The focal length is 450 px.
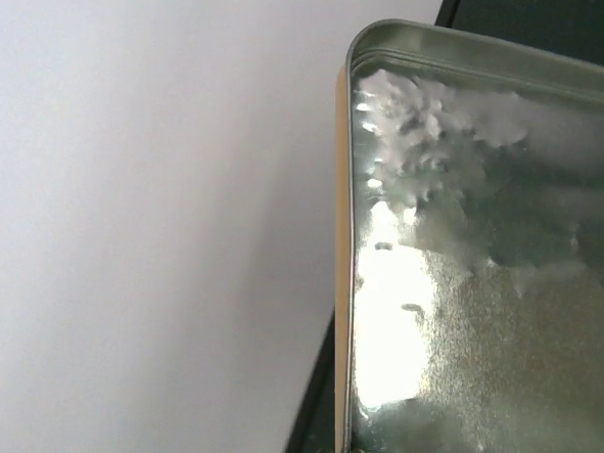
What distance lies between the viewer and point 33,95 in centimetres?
30.5

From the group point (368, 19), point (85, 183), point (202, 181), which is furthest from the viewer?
point (368, 19)

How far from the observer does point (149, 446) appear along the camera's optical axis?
432 mm

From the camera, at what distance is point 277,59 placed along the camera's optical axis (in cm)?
41.8

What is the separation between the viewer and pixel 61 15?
11.94 inches

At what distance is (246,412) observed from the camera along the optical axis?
19.87 inches

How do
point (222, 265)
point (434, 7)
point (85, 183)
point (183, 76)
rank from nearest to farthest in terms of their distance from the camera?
point (85, 183)
point (183, 76)
point (222, 265)
point (434, 7)

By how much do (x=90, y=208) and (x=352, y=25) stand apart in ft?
1.027

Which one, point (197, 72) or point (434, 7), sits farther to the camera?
point (434, 7)

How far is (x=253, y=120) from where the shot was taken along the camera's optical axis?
418 mm

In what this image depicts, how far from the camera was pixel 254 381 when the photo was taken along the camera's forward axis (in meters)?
0.500

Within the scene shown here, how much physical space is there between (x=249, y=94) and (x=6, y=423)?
12.62 inches

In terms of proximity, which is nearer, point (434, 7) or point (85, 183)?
point (85, 183)

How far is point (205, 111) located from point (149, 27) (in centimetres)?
7.5

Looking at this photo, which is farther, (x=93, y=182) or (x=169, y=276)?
(x=169, y=276)

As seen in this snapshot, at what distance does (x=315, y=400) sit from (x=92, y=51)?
1.409 feet

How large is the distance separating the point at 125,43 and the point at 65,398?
0.278m

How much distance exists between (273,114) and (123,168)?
14.8cm

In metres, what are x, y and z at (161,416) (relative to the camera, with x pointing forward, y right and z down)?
(0.433, -0.132, 0.180)

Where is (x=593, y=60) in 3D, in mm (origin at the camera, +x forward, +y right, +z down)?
(391, 273, -155)

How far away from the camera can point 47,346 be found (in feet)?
1.147

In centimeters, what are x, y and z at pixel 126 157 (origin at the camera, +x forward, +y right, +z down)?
(35.2, -13.3, -5.2)

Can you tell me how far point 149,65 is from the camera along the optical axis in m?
0.346
